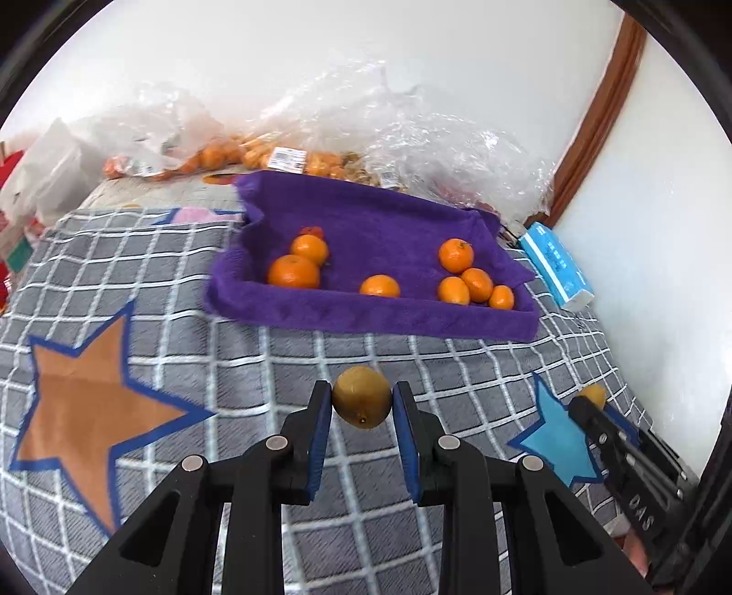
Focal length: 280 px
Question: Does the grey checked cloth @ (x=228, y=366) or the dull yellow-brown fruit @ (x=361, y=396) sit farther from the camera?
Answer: The more distant is the grey checked cloth.

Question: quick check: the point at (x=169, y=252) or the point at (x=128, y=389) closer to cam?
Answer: Looks like the point at (x=128, y=389).

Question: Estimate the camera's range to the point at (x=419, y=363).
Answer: About 23.6 cm.

